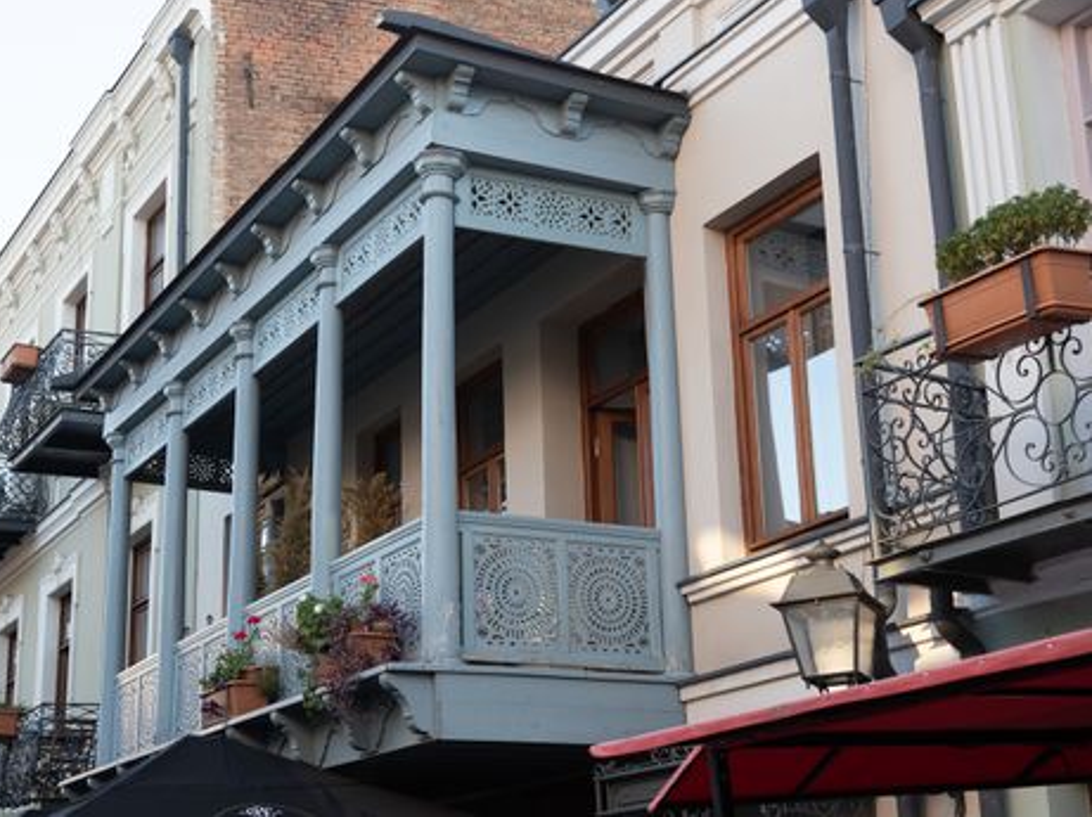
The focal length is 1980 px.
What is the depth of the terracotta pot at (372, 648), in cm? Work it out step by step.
Edges: (347, 646), (399, 646)
True size ≈ 28.2 cm
Size in pixels = 399 - 347 = 52 px
Depth = focal length · true size / size in pixels = 1980 · 28.2 / 52 = 1073.8 cm
